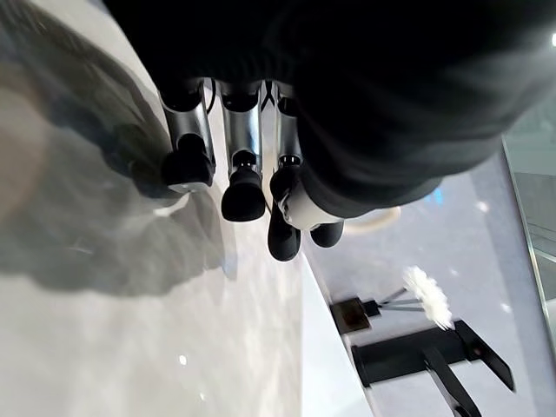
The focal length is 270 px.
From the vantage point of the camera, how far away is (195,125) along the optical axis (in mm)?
132

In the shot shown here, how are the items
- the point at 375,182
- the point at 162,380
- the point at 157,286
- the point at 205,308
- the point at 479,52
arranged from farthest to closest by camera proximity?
the point at 205,308
the point at 157,286
the point at 162,380
the point at 375,182
the point at 479,52

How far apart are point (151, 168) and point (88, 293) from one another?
7.4 centimetres

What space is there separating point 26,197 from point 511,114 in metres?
0.113

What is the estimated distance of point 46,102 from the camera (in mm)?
101

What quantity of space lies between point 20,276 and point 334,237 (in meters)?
0.120

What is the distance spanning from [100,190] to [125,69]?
99mm

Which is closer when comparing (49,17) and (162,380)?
(162,380)

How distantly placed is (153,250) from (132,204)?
2.1 centimetres

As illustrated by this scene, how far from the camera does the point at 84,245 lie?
0.277 feet

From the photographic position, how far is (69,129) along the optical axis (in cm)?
10.4

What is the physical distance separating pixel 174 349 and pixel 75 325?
59 millimetres

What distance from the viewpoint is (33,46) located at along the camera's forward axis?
109mm

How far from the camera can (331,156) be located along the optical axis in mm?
62

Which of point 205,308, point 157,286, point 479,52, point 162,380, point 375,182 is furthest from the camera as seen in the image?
point 205,308

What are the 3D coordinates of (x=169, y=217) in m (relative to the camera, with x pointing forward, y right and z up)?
(0.136, -0.057, 0.003)

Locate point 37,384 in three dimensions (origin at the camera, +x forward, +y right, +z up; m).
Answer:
(0.065, -0.060, -0.039)

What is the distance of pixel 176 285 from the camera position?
134 millimetres

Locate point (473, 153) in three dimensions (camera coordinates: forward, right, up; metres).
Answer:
(0.053, 0.037, 0.014)

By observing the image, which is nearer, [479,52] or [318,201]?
[479,52]

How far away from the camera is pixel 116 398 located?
2.66 inches

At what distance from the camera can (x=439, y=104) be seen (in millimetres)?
44
